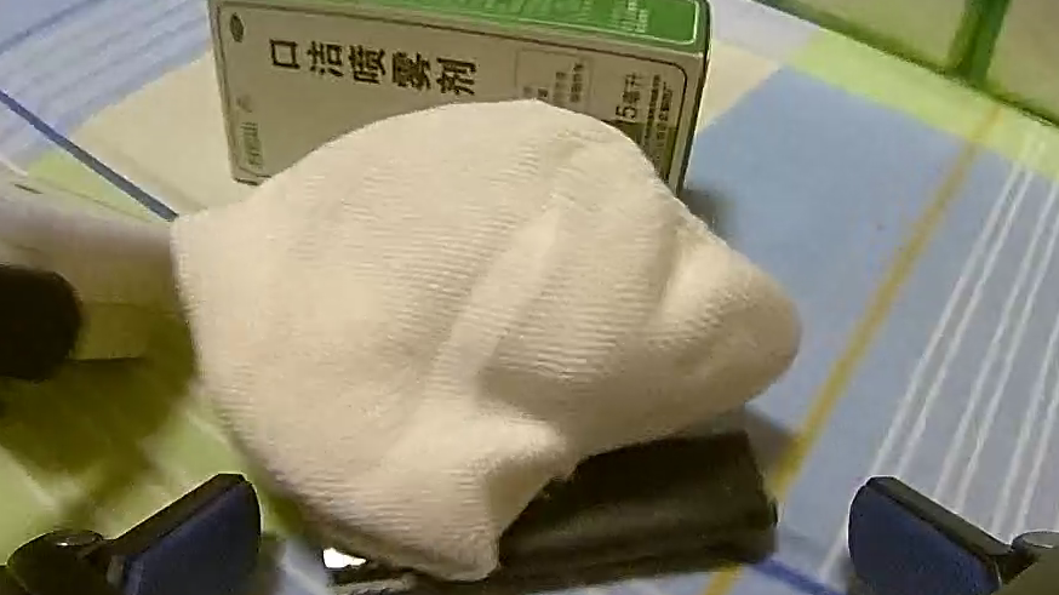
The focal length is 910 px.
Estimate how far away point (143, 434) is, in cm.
16.8
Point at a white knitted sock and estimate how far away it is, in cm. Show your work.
Position in the image: (467, 299)
Edges: (249, 453), (657, 179)
Size in the image = √((657 - 249)² + (453 - 179)²) = 491 px
True size ≈ 8.3 cm
Distance from the camera = focal length · true size / size in the image = 910 · 8.3 / 491 = 15.4 cm
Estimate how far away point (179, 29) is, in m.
0.29
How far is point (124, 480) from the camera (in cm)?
16.0
